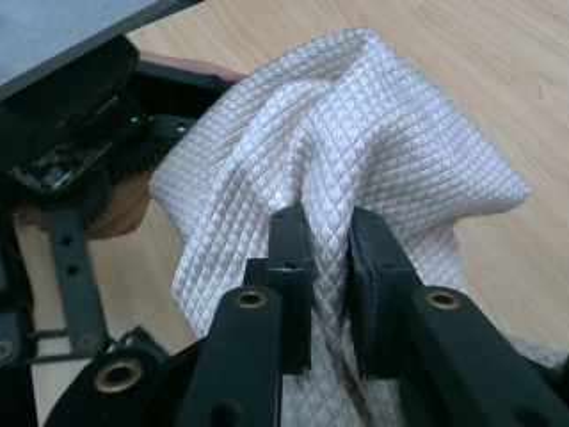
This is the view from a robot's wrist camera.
Query: What depth does the camera see the spot at pixel (91, 54) at?
a: 25 centimeters
b: 12 centimeters
Result: b
Query: closest to cam between the spot at pixel (155, 111) and the spot at pixel (73, 52)?
a: the spot at pixel (155, 111)
b: the spot at pixel (73, 52)
Result: b
Query: What's the z-distance of the spot at pixel (514, 152) from the camera?
a: 52 centimeters
b: 99 centimeters
c: 27 centimeters
d: 14 centimeters
Result: c
Query: How far off is the spot at pixel (472, 290) from whoever took this picture?
a: 48 centimeters
b: 11 centimeters
c: 5 centimeters
d: 23 centimeters
Result: d
Query: Estimate the real-world distance between the spot at pixel (326, 162) and the spot at pixel (73, 52).
a: 3 centimeters
b: 7 centimeters
Result: b
